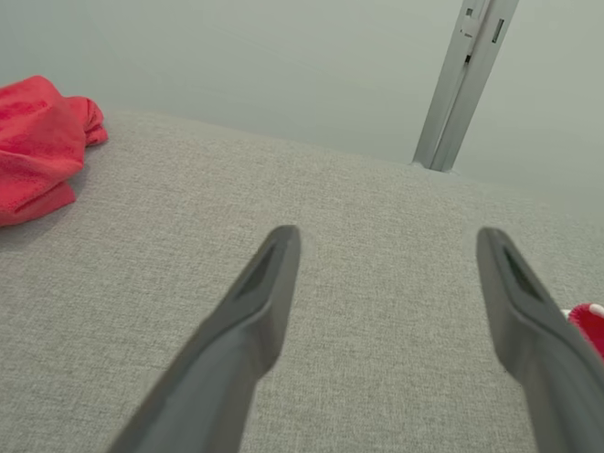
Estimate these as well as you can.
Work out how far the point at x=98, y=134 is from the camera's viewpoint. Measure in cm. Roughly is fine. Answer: 37 centimeters
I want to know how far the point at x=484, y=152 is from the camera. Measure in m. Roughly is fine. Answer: 0.74 meters
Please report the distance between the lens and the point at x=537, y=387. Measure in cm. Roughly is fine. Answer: 7 centimeters
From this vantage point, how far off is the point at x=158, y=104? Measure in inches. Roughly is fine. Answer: 30 inches
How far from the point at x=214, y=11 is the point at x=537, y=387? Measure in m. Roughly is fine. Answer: 0.72 meters
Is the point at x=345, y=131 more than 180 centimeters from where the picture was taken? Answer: no
